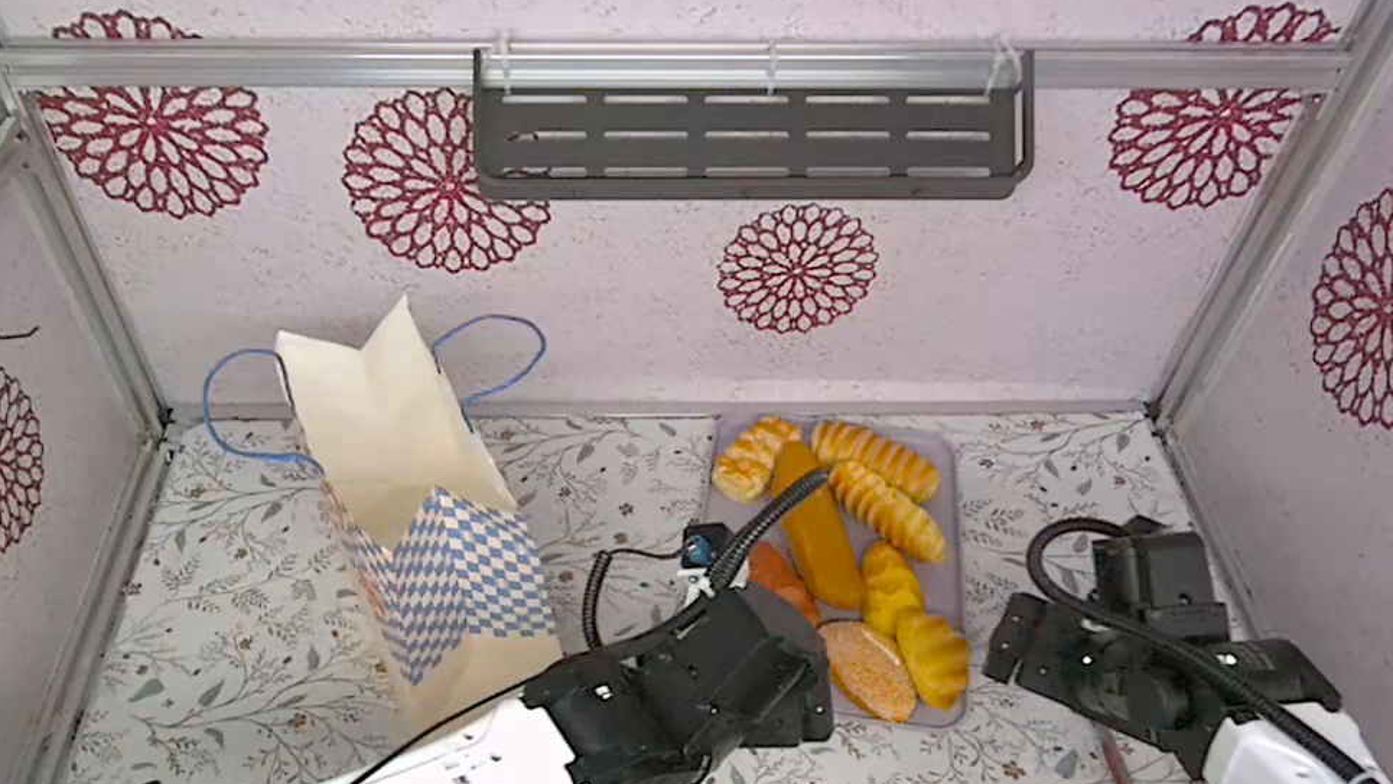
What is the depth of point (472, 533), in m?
0.840
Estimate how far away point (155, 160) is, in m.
1.037
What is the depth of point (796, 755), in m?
0.969
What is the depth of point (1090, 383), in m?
1.269
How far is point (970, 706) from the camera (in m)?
0.990
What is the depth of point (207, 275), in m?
1.138
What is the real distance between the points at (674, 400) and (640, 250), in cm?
21.0
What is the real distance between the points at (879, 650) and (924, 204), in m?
0.460
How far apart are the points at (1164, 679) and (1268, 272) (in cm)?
71.5
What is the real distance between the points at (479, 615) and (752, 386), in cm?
51.3
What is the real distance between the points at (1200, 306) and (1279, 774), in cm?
80.2
